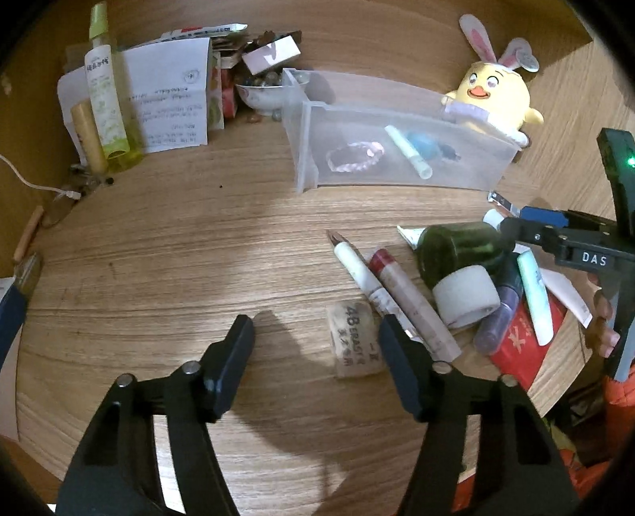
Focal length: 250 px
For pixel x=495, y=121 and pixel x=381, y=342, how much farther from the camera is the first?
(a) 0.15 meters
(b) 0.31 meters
(a) 0.15 meters
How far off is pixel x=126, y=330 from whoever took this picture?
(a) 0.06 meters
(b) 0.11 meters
(b) 0.11 meters
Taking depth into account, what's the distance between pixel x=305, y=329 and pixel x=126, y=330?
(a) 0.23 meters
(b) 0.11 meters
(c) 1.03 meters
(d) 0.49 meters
(b) 0.11 meters
